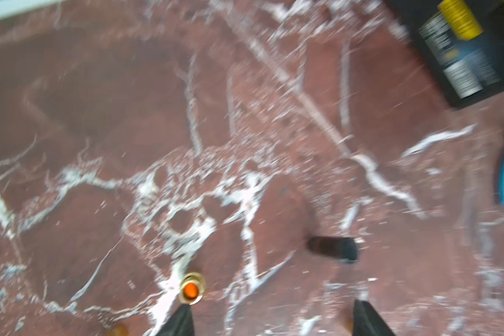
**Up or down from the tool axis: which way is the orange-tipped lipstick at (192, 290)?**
down

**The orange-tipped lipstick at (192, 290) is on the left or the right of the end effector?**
left

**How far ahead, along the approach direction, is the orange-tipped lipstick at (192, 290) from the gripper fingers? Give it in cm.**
8.9 cm

